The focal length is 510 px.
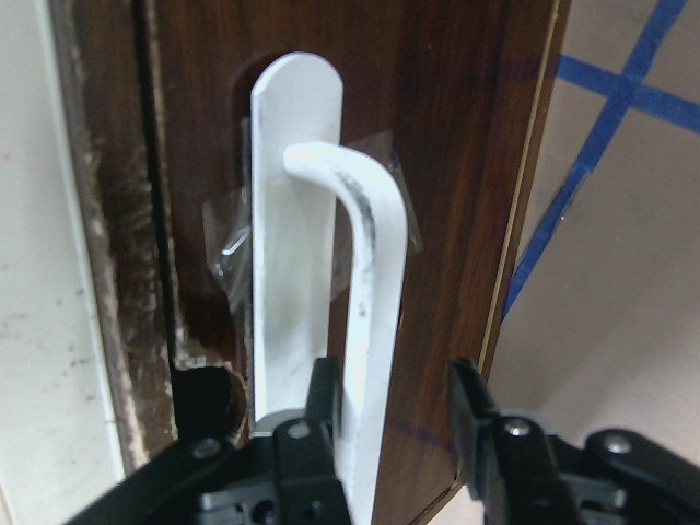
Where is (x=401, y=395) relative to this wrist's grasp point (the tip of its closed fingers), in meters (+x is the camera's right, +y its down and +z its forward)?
(0.008, 0.023, 0.075)

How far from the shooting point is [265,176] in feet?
0.405

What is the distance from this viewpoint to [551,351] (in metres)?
0.272

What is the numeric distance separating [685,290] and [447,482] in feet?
0.594

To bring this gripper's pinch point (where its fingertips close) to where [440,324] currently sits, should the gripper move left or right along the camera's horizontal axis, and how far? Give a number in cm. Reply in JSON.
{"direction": "right", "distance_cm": 2.6}

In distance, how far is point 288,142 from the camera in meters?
0.126

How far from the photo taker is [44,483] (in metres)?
0.125

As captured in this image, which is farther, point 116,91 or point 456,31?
point 456,31

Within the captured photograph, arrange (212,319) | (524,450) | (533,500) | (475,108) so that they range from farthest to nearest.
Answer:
(475,108) → (212,319) → (524,450) → (533,500)

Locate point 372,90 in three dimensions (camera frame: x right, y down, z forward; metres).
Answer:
(0.004, -0.050, 0.151)

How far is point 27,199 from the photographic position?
10.0 centimetres

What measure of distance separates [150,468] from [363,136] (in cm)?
10.5

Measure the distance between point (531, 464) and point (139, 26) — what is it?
0.360ft

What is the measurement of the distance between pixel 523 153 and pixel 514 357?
117mm

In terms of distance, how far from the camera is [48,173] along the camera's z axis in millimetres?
101

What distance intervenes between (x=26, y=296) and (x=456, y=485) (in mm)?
290

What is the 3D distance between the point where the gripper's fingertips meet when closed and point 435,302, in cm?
7.5

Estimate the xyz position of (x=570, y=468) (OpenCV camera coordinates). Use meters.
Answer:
(0.042, 0.042, 0.102)

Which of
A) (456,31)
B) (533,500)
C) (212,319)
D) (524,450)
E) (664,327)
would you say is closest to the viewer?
(533,500)

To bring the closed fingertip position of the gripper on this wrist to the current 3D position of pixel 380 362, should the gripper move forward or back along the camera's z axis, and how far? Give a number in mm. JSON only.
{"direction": "back", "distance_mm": 29}

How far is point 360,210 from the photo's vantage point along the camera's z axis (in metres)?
0.113

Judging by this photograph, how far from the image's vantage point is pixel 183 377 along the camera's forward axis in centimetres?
13.8

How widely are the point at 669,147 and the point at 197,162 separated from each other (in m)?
0.190

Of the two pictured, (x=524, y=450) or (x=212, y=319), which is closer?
(x=524, y=450)

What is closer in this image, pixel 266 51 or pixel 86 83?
pixel 86 83

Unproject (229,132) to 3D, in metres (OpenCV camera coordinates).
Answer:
(-0.030, -0.030, 0.119)

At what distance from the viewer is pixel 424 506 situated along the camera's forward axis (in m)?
0.304
